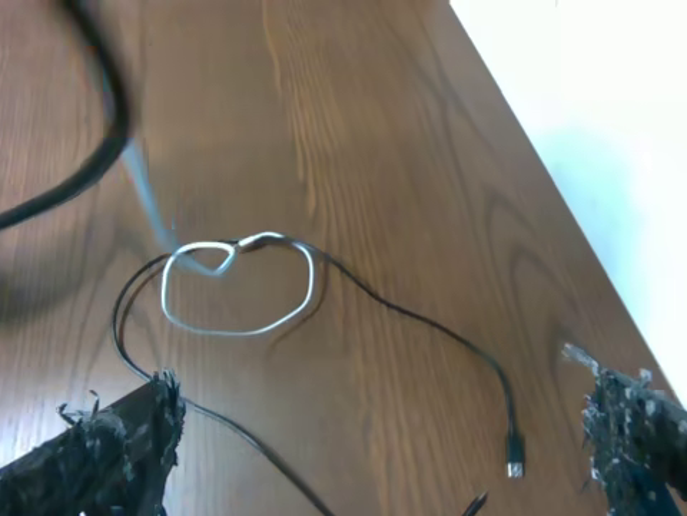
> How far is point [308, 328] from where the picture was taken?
0.514 m
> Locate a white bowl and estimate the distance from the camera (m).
White bowl not found
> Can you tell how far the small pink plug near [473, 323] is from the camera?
Small pink plug not visible
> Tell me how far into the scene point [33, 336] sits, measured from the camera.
0.495 m
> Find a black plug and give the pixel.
[514, 463]
